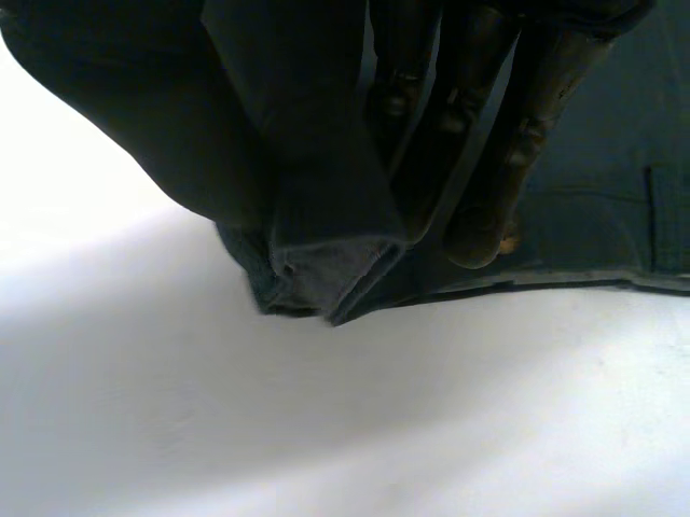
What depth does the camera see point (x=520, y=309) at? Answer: The estimated depth of point (x=520, y=309) from the camera is 7.9 inches.
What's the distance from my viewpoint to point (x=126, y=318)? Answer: The camera is separated from point (x=126, y=318) by 7.3 inches.
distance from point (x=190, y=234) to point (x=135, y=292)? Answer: Measured point to point, point (x=190, y=234) and point (x=135, y=292) are 1.4 inches apart.
